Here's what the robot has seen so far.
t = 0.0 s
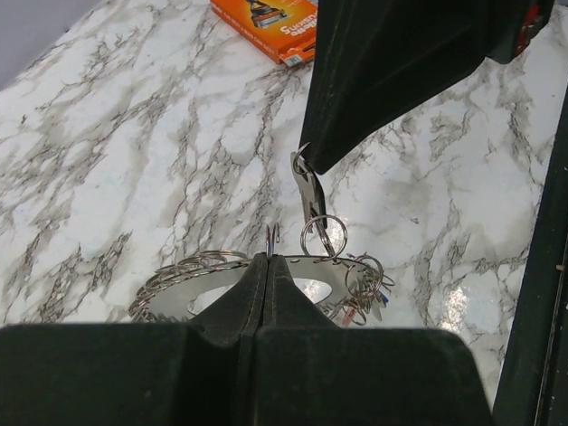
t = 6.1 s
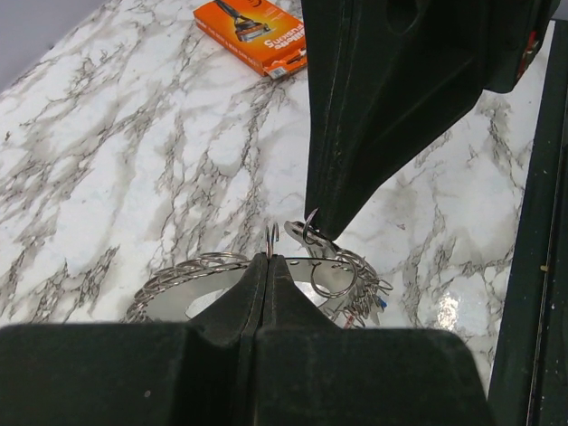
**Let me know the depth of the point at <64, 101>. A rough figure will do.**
Approximately 504 mm.

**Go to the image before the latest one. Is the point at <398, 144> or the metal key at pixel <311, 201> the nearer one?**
The metal key at pixel <311, 201>.

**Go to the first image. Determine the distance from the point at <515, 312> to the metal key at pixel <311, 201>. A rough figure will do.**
Approximately 260 mm.

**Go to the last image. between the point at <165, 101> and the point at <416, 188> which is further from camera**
The point at <165, 101>.

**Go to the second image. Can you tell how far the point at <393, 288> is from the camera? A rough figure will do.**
Approximately 336 mm.

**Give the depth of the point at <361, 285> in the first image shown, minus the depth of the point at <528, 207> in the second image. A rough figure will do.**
-182 mm.

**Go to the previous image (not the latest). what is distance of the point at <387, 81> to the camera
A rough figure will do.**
Approximately 137 mm.

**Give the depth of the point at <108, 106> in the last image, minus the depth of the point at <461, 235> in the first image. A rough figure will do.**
141 mm.

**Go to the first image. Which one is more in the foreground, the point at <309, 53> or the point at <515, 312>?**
The point at <515, 312>.

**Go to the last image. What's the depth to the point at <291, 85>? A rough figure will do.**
Approximately 486 mm.

